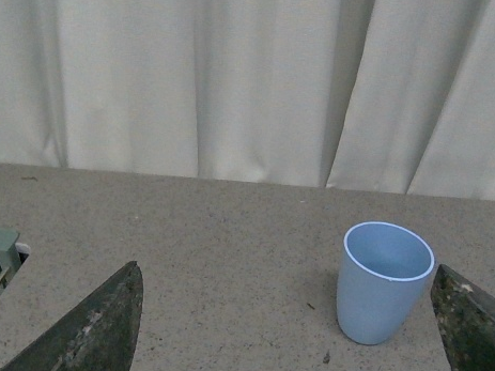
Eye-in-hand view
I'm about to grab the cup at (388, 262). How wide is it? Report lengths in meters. 0.071 meters
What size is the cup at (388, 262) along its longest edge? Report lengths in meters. 0.115 meters
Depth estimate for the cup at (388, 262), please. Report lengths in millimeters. 425 millimeters
